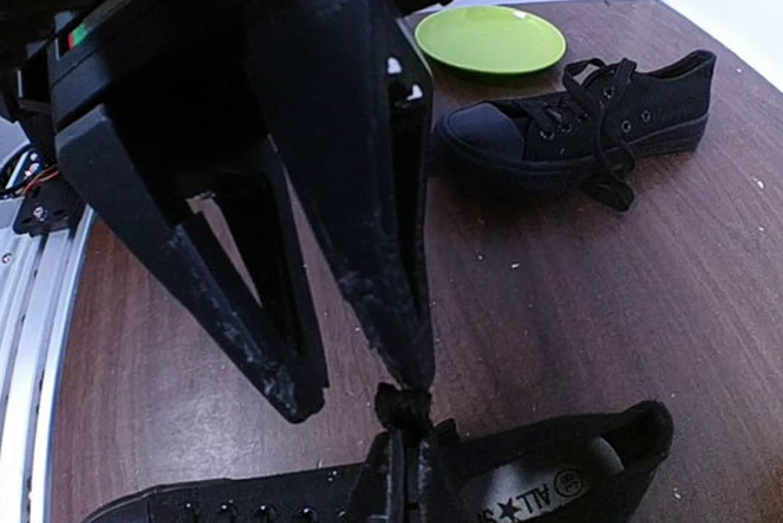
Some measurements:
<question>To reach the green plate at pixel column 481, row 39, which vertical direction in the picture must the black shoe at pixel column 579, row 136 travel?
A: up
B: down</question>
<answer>A</answer>
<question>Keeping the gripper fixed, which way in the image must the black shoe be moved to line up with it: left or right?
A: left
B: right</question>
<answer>A</answer>
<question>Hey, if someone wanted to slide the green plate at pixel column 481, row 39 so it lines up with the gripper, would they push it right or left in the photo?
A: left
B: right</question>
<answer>A</answer>
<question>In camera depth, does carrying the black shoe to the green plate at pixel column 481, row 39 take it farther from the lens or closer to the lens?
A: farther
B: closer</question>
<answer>A</answer>
